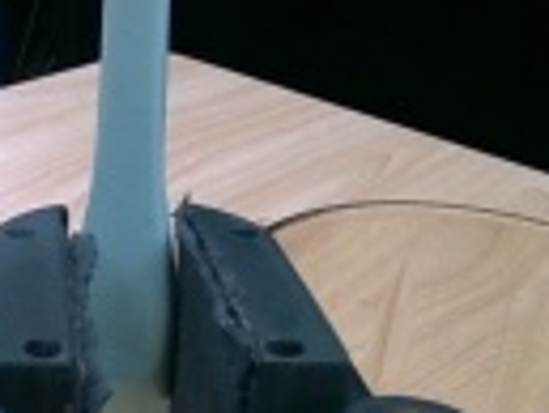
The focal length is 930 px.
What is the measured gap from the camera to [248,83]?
0.52m

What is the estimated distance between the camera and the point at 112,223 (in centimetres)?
9.7

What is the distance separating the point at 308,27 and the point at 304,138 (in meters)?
0.72

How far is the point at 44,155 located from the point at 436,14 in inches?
28.04

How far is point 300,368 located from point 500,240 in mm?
97

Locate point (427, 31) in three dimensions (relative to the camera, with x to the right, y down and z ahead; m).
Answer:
(0.152, -0.184, 1.055)

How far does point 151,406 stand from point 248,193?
0.972ft

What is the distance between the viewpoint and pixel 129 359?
0.326ft

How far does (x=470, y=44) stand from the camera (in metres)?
1.03

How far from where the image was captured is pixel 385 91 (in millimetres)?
1110

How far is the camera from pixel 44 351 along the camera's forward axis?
0.08 m

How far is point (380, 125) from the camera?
1.586 ft

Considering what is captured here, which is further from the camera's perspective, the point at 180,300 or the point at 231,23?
the point at 231,23

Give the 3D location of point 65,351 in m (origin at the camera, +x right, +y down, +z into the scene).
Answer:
(-0.017, 0.012, 0.076)

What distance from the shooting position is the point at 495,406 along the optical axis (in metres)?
0.18

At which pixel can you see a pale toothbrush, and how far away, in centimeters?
[129,172], 9.6 centimeters

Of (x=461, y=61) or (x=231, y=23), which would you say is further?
(x=231, y=23)
